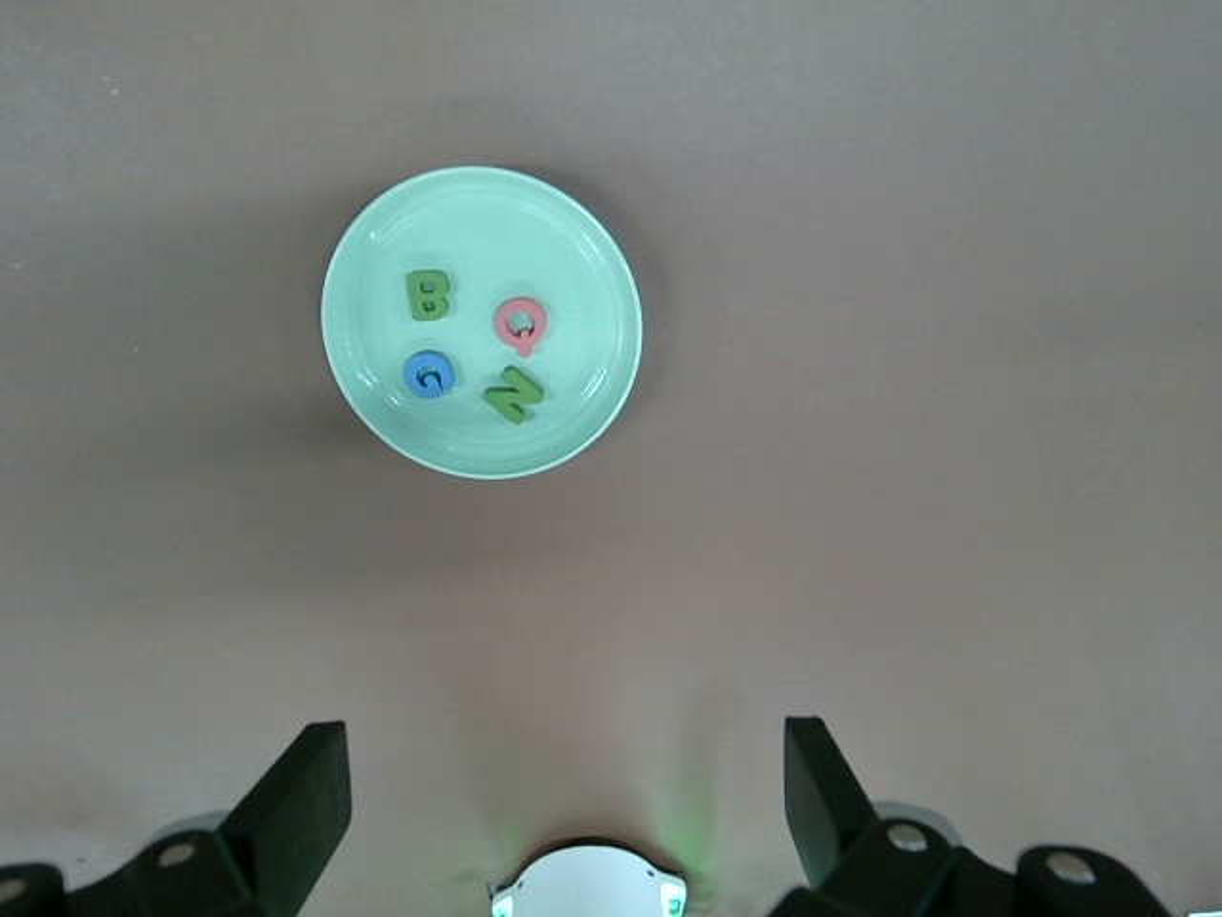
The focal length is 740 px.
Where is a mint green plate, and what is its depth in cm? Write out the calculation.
Location: (499, 230)
Endpoints: (323, 322), (640, 322)
Size in pixels = 640 - 323 = 317 px
Real size ≈ 19.6 cm
Distance from the camera = focal length * real size / size in pixels = 740 * 19.6 / 317 = 45.8 cm
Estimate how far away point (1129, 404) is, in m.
0.53
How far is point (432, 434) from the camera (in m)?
0.50
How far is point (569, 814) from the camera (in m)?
0.68
